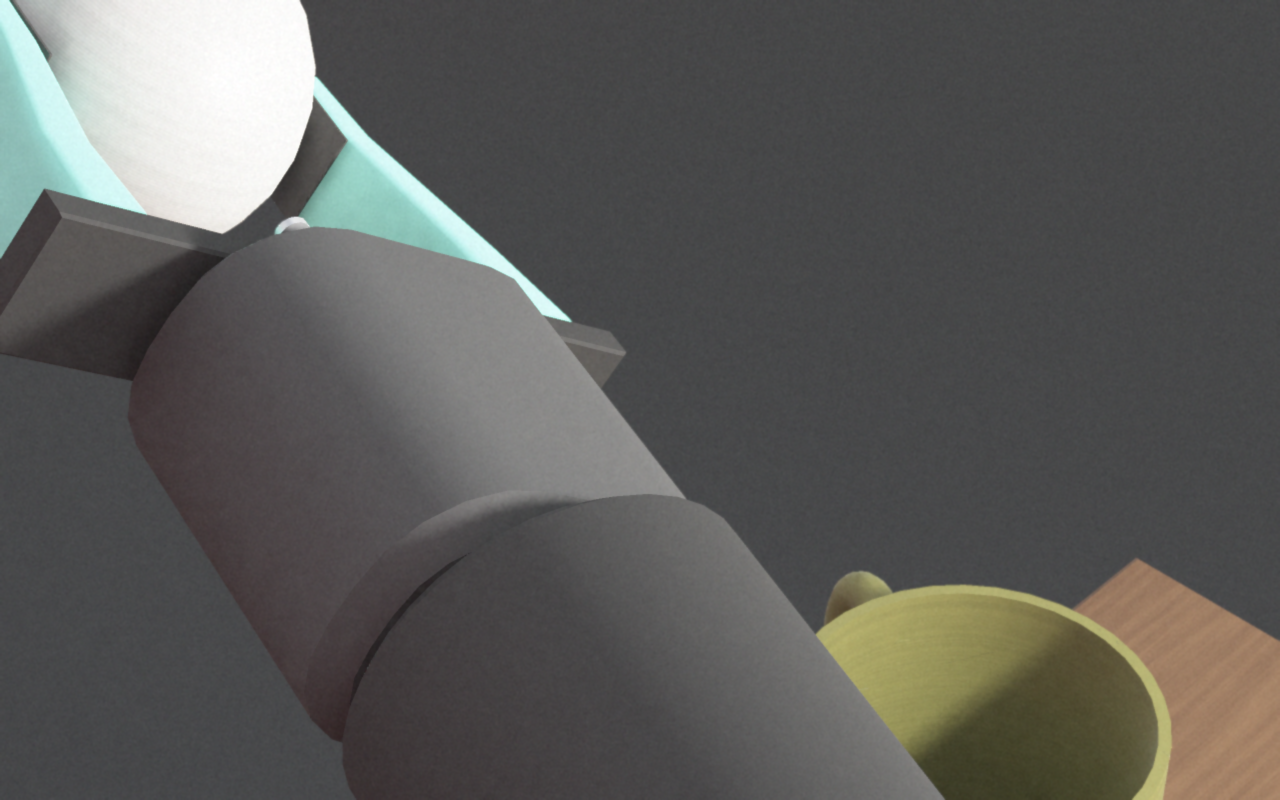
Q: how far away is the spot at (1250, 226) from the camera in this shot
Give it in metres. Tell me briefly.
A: Close to 2.2 m.
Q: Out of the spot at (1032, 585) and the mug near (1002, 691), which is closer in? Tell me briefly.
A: The closer one is the mug near (1002, 691).
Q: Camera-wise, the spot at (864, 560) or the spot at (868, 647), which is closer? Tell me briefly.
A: Pretty sure it's the spot at (868, 647).
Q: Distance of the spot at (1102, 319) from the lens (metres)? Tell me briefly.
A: The depth is 2.1 m.
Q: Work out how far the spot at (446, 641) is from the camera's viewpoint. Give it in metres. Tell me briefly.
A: Its depth is about 0.4 m.
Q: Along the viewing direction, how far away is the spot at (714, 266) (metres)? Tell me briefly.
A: Estimated at 2.1 m.
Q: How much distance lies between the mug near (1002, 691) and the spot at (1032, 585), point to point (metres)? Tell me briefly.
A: Estimated: 1.1 m.
